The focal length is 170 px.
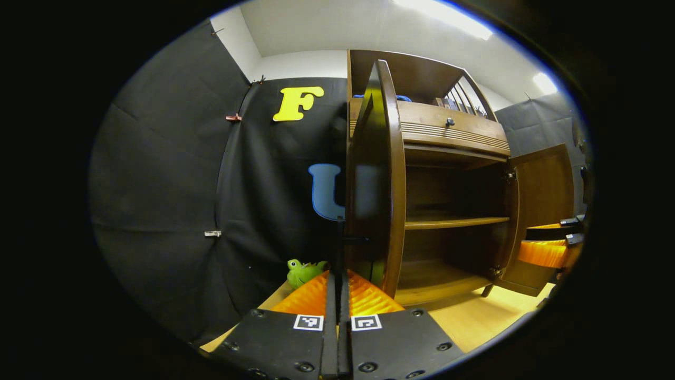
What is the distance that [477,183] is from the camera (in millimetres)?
537

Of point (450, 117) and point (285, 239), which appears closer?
point (450, 117)

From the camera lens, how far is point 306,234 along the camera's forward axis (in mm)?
804

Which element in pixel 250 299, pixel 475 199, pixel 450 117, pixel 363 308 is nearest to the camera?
pixel 363 308

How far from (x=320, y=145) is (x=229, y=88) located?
70.3 cm

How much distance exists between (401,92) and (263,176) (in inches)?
37.12

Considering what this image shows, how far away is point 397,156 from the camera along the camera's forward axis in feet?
0.381

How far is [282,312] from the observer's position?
0.214ft

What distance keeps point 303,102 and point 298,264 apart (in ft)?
3.151

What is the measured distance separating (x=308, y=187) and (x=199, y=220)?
56.2 cm

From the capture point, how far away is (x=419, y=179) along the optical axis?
725 millimetres

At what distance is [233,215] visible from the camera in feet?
2.459

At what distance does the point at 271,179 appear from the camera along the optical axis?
31.79 inches

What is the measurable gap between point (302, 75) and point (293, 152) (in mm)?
778

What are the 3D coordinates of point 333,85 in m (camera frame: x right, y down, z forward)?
(-0.017, -0.823, 0.937)

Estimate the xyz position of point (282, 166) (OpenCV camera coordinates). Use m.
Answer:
(-0.271, -0.146, 0.822)

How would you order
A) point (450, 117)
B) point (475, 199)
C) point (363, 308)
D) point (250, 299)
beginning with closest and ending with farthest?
1. point (363, 308)
2. point (450, 117)
3. point (475, 199)
4. point (250, 299)

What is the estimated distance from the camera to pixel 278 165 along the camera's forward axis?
82.1 cm

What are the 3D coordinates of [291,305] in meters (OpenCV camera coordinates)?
(-0.025, 0.074, 0.073)

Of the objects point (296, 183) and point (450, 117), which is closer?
point (450, 117)

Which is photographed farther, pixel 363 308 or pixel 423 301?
pixel 423 301

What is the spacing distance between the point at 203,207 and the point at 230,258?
349 mm

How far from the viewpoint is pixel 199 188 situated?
0.565 m
